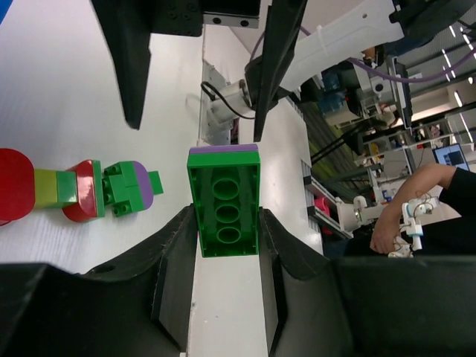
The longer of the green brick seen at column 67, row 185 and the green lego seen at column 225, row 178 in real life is the green lego.
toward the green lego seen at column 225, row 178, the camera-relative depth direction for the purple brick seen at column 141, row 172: closer
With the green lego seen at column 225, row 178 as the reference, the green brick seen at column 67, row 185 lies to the left in the picture.
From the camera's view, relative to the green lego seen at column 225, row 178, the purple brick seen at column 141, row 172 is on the left.
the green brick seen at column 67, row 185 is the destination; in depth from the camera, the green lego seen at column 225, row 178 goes farther
